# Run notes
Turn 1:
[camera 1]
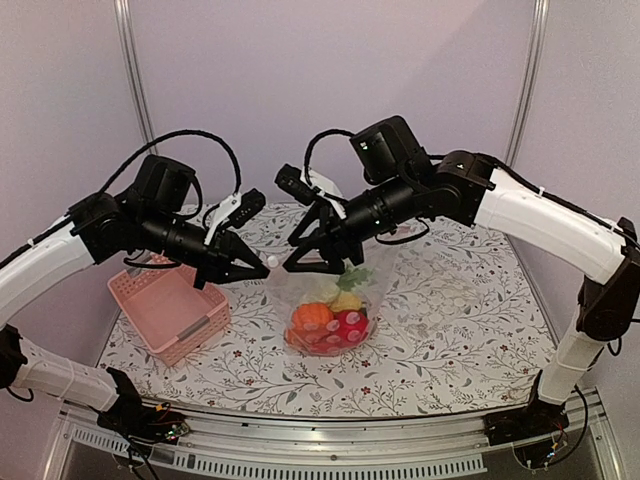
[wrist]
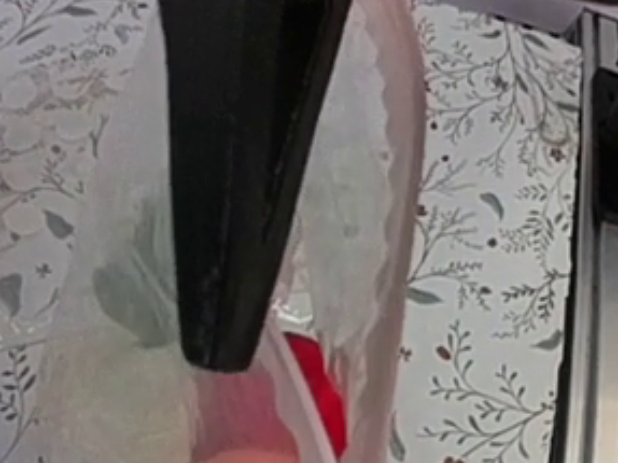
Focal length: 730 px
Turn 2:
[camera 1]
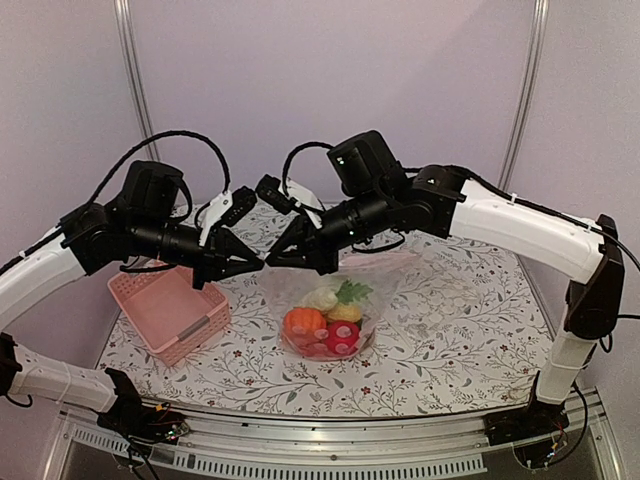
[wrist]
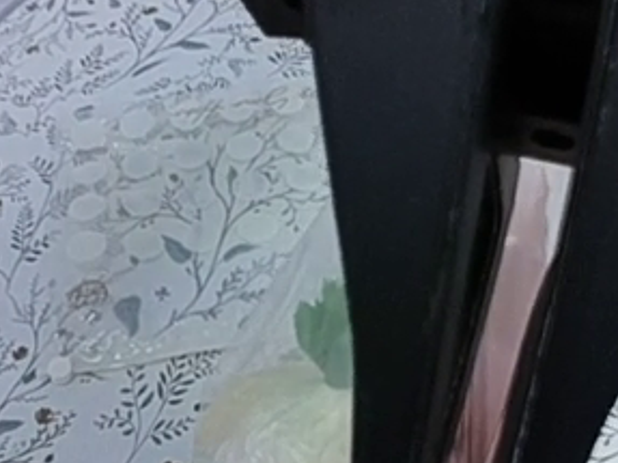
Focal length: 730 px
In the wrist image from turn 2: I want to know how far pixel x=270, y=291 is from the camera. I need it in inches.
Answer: 19.2
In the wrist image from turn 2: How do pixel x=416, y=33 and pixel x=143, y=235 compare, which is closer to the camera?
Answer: pixel x=416, y=33
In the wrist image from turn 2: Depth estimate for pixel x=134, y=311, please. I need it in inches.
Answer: 19.0
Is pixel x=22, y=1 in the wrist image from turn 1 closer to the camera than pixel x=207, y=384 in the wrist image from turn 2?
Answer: Nope.
